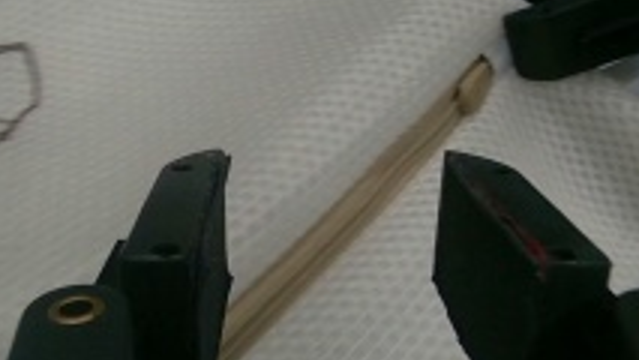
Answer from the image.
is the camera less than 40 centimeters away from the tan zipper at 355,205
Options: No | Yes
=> Yes
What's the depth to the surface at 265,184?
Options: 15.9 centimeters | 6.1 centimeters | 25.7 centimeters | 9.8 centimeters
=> 15.9 centimeters
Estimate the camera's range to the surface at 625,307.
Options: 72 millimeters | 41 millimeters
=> 72 millimeters
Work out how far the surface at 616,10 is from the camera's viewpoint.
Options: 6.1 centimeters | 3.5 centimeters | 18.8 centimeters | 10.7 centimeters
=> 18.8 centimeters
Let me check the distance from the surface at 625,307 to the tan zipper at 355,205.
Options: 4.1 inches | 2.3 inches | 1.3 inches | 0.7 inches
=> 4.1 inches
